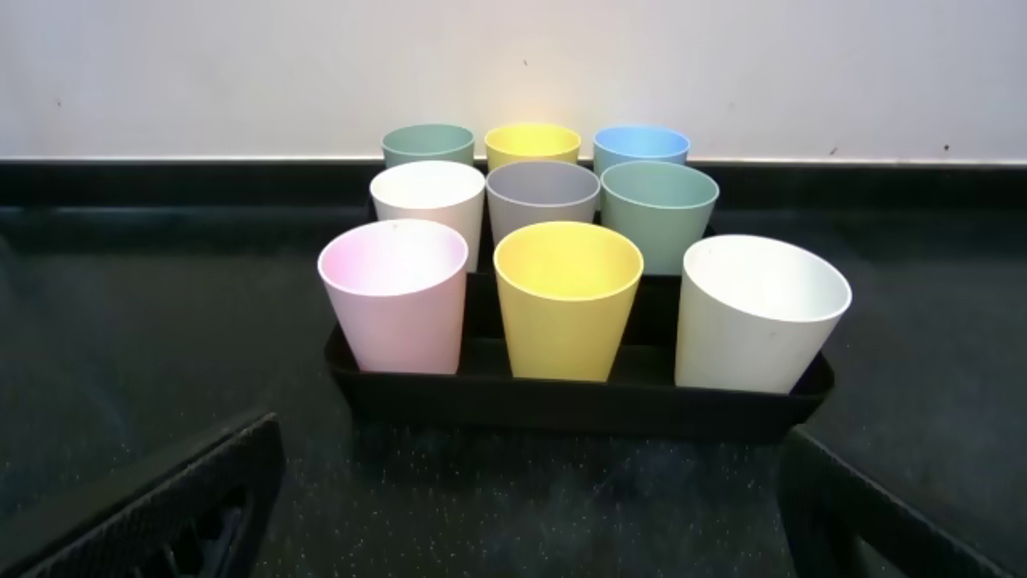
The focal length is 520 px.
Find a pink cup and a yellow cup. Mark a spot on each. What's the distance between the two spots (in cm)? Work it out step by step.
Pink cup: pixel (393, 297), depth ≈ 25.0 cm
Yellow cup: pixel (565, 301), depth ≈ 24.4 cm
Difference across the image ≈ 8.2 cm
Depth difference = 25.0 − 24.4 = 0.6 cm
Distance = √(difference across the image² + depth difference²) = √(8.2² + 0.6²) = 8.2 cm
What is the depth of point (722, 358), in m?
0.26
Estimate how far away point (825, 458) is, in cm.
8.6
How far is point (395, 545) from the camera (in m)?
0.24
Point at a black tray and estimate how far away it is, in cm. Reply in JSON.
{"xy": [530, 400], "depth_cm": 27.2}
